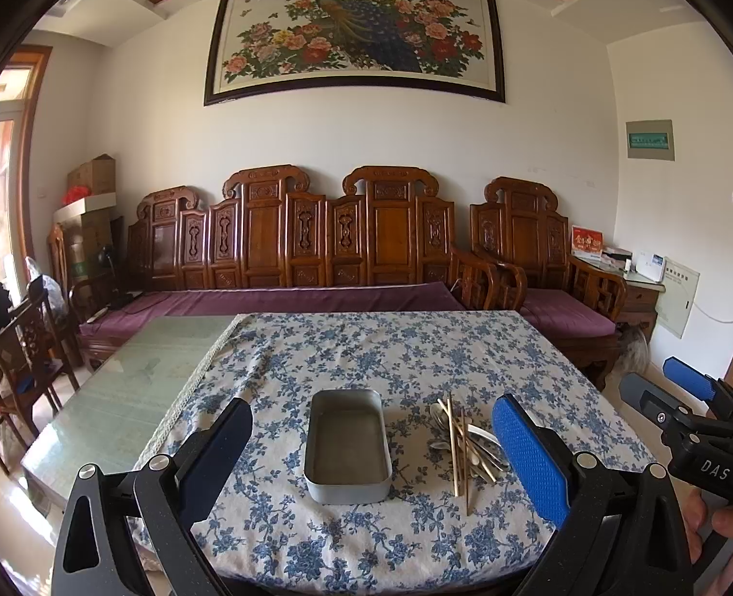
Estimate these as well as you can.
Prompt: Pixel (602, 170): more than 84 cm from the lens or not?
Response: Yes.

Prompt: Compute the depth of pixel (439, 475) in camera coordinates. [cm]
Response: 39.3

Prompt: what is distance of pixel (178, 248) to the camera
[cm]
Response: 155.5

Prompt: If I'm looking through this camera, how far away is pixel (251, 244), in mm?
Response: 1567

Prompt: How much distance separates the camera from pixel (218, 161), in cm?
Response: 148.8

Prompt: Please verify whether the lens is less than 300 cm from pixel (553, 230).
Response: Yes.

